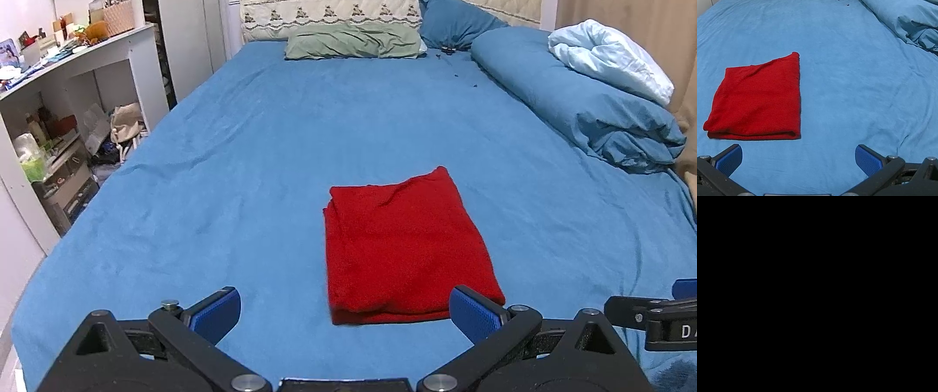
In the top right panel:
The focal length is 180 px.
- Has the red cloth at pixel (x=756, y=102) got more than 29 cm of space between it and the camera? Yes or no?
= Yes
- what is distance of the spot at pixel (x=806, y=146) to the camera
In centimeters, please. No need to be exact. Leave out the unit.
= 36
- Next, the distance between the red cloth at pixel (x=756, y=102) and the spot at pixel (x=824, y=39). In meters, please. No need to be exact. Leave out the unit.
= 0.39
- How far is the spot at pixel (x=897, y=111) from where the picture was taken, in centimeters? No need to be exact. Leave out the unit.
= 43
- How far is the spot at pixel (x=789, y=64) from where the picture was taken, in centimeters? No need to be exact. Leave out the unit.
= 54
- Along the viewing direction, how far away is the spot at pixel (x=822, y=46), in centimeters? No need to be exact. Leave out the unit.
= 63
